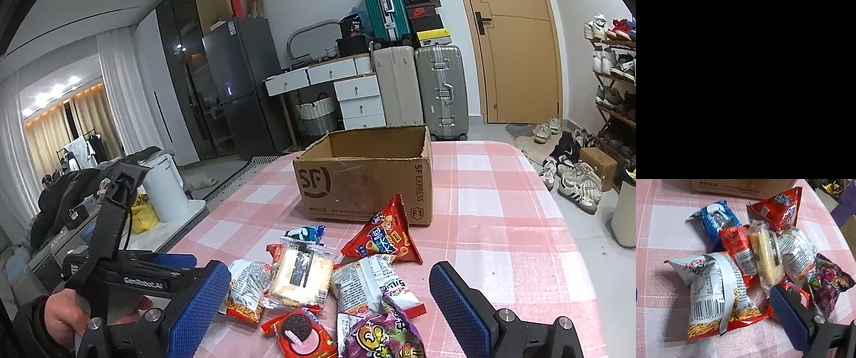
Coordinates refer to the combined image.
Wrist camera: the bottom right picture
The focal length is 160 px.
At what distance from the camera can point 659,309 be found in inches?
5.92

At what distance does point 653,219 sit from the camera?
0.638ft

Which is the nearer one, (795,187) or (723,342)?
(723,342)

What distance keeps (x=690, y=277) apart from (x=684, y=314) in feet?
0.15

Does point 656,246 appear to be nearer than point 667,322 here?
No

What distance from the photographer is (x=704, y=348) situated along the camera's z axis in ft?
0.51

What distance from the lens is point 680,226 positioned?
20.8 cm

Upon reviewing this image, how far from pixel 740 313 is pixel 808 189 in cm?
50.9

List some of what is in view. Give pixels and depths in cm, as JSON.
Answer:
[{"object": "noodle packet", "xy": [717, 299], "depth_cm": 12.9}]

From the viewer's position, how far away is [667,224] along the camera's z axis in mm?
201

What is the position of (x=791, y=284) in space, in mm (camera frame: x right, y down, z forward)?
(61, 23, 206)

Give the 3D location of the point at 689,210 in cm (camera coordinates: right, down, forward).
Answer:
(-8.7, -9.0, 22.7)

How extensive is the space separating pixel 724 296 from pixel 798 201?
0.22 m

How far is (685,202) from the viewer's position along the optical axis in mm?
232

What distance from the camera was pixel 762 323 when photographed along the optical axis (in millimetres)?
200

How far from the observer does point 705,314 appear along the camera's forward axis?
12.2 cm

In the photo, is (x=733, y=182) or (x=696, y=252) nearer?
(x=696, y=252)

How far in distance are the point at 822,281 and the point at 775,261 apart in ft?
0.30
